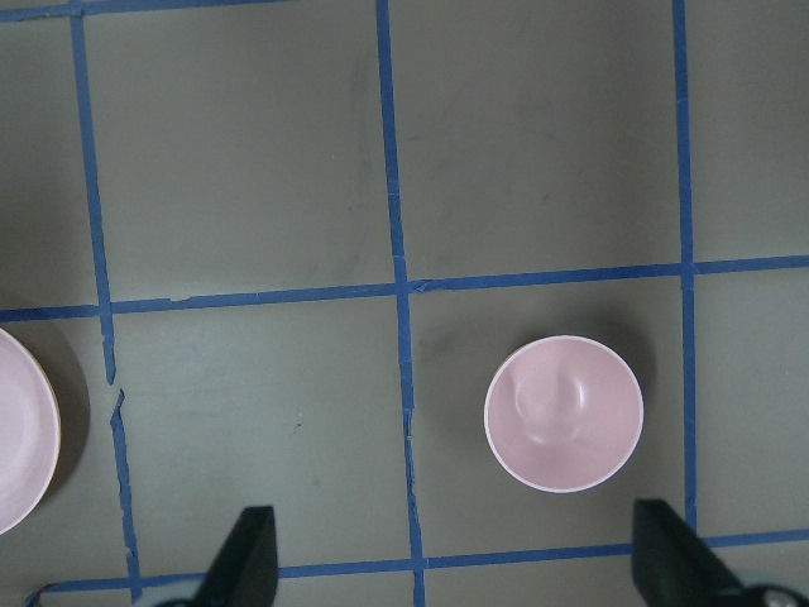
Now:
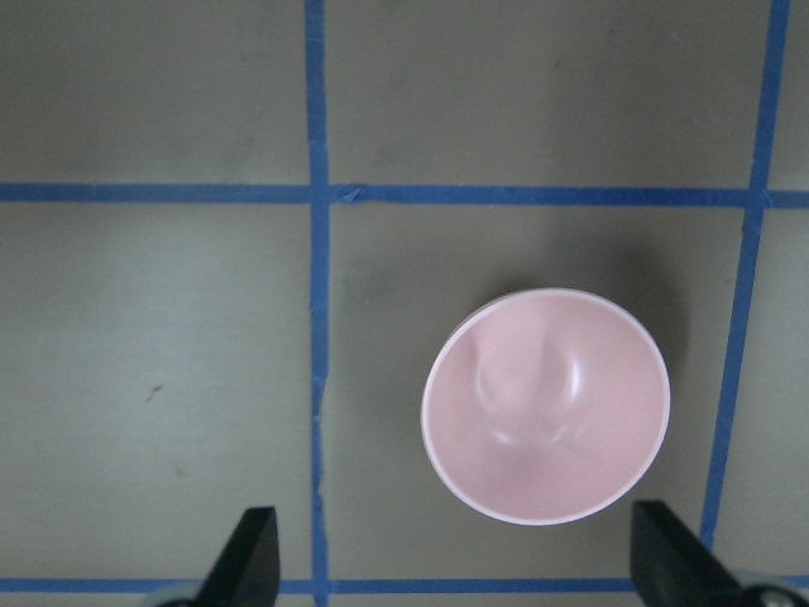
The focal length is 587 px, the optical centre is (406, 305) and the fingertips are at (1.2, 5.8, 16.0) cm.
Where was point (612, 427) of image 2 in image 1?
[609, 426]
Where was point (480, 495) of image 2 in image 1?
[527, 476]
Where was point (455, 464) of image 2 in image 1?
[509, 458]
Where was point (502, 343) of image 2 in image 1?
[530, 376]
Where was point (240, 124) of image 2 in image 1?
[349, 248]
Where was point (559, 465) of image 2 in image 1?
[576, 454]
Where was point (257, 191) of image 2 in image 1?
[361, 289]
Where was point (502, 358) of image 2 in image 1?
[531, 387]
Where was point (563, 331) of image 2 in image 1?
[569, 365]
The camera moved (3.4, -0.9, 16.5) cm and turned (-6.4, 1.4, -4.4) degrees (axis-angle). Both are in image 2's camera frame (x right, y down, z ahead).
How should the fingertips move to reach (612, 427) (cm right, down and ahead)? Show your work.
Match in image 1: (609, 426)
Lens distortion: small
Corrected for the turn = (609, 426) rotated by (6.4, -1.4, 4.4) degrees = (583, 372)
Shift in y = 372 − 427 = -55 px
Pixels from centre = 372 − 305 = 67 px
Depth = (focal length × move down − pixels from centre × move ahead) ÷ shift = (587 × (-0.9) − 67 × 16.5) ÷ (-55) = (-528.3 − 1105.5) ÷ (-55) = -1633.8 ÷ (-55) = 29.7 cm
Right of the camera = (x − centre x) × depth ÷ focal length = (612 − 406) × 29.7 ÷ 587 = 10.4 cm
Down from the camera = (y − centre y) × depth ÷ focal length = (427 − 305) × 29.7 ÷ 587 = 6.2 cm
Offset = (right, down, depth) − fingertips = (10.4, 6.2, 29.7) − (1.2, 5.8, 16.0) = (9.2, 0.4, 13.7) cm
Is that point where the fingertips would close? no
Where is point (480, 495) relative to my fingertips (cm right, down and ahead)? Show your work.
Match in image 1: (527, 476)
Lens distortion: small
Corrected for the turn = (527, 476) rotated by (6.4, -1.4, 4.4) degrees = (499, 414)
Shift in y = 414 − 495 = -81 px
Pixels from centre = 414 − 305 = 109 px
Depth = (focal length × move down − pixels from centre × move ahead) ÷ shift = (587 × (-0.9) − 109 × 16.5) ÷ (-81) = (-528.3 − 1798.5) ÷ (-81) = -2326.8 ÷ (-81) = 28.7 cm
Right of the camera = (x − centre x) × depth ÷ focal length = (480 − 406) × 28.7 ÷ 587 = 3.6 cm
Down from the camera = (y − centre y) × depth ÷ focal length = (495 − 305) × 28.7 ÷ 587 = 9.3 cm
Offset = (right, down, depth) − fingertips = (3.6, 9.3, 28.7) − (1.2, 5.8, 16.0) = (2.4, 3.5, 12.7) cm
Is that point where the fingertips would close? no
